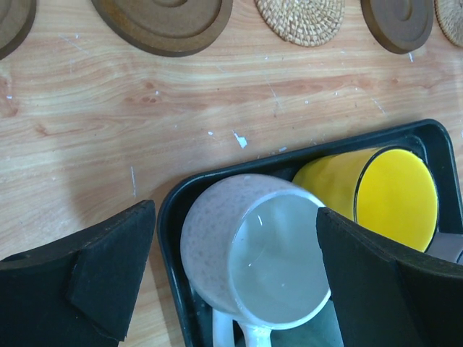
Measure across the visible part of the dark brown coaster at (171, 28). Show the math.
Actual span: about 8.5 cm
Edges: (111, 28), (223, 28)
Span in pixels = 223 - 111 = 112 px
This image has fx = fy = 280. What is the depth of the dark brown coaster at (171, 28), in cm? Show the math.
Distance = focal length * actual span / span in pixels = 280 * 8.5 / 112 = 21.2 cm
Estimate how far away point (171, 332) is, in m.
0.214
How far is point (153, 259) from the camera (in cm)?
21.0
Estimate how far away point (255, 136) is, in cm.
24.7
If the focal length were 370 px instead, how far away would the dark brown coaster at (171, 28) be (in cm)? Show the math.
Distance = focal length * actual span / span in pixels = 370 * 8.5 / 112 = 28.1 cm
